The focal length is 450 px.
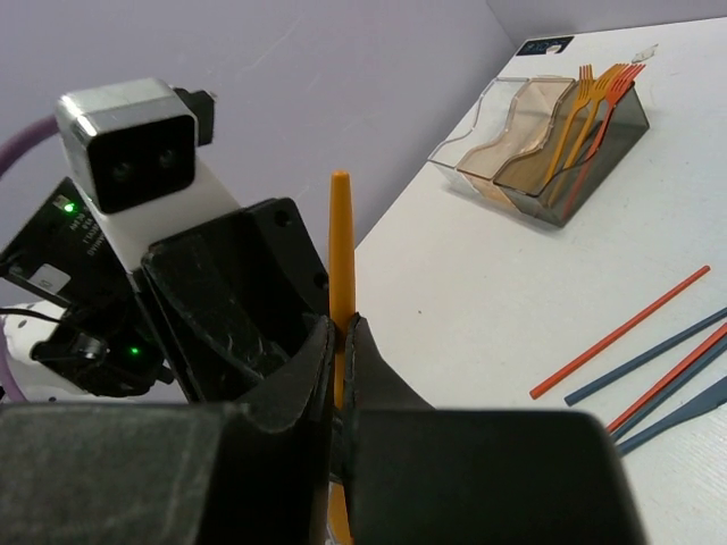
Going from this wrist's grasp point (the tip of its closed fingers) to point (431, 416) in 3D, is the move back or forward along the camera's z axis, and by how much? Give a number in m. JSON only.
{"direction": "back", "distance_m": 0.116}

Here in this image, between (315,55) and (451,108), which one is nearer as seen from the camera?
(315,55)

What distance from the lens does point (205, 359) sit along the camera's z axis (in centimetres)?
16.9

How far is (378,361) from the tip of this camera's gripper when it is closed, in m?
0.048

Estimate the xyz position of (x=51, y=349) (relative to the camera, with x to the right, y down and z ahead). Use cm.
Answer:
(-20.1, 4.5, 28.3)

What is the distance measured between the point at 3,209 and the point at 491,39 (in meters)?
0.830

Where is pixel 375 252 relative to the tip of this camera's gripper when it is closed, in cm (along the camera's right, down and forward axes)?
(2.6, -6.2, 61.6)

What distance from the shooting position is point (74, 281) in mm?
223

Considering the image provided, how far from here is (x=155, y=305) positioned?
170 millimetres

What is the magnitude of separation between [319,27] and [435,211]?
0.341 meters

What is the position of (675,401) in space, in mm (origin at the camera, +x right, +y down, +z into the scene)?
(242, 95, 341)

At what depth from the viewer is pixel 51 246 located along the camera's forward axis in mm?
213

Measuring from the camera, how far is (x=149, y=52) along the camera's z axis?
0.623 meters

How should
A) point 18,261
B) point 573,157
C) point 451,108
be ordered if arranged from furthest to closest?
point 451,108
point 573,157
point 18,261

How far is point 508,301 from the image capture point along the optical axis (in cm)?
50.7

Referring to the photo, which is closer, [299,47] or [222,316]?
[222,316]

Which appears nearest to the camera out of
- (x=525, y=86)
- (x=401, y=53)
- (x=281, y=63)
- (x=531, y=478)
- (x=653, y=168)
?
(x=531, y=478)

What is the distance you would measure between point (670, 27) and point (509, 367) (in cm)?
48.3

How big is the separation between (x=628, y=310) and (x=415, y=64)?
0.566m

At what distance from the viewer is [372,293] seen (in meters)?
0.706

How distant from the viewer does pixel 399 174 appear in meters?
0.835

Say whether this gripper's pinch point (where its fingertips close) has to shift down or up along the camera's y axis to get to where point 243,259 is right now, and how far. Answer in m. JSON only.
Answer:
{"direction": "up", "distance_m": 0.025}

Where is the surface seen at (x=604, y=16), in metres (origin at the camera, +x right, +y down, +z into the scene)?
(0.344, -0.376, 0.628)

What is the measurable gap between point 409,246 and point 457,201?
0.330ft

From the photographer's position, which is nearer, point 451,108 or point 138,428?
point 138,428

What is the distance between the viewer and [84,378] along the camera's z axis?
28.4 cm

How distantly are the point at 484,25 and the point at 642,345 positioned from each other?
0.656 metres
